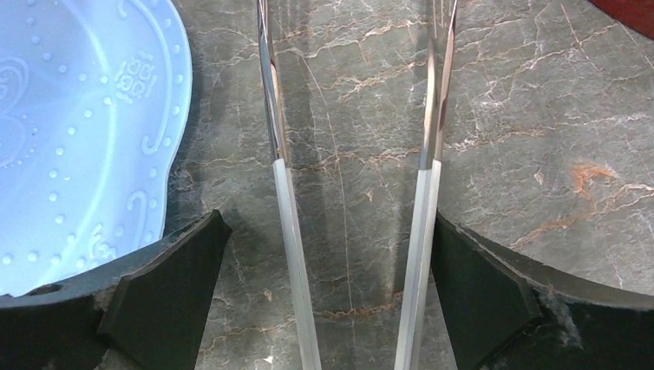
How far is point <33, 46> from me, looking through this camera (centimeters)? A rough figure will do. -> 17 cm
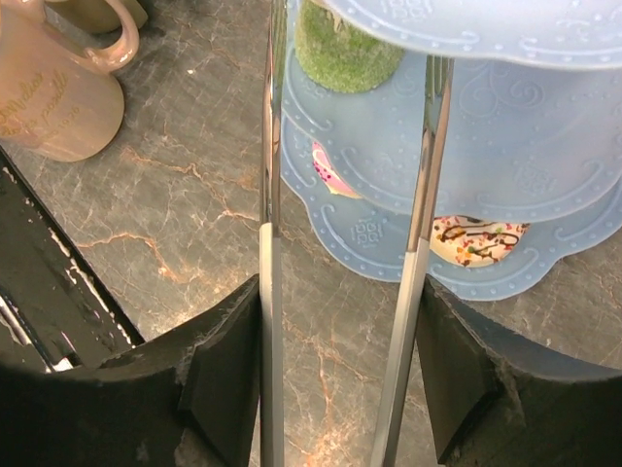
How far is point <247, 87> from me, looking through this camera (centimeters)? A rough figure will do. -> 34 cm
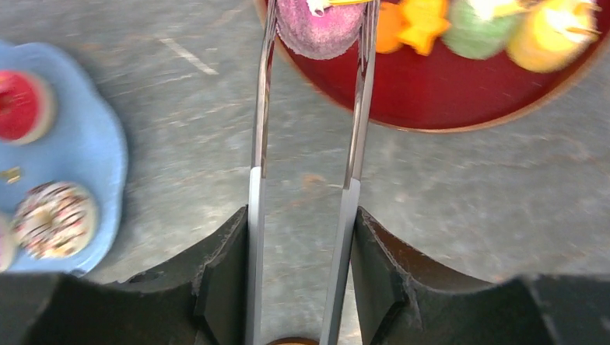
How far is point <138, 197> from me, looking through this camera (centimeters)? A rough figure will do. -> 32 cm
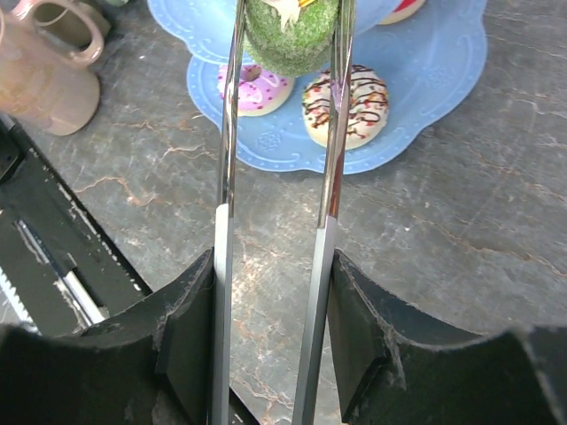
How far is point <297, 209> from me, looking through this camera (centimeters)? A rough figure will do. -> 33 cm
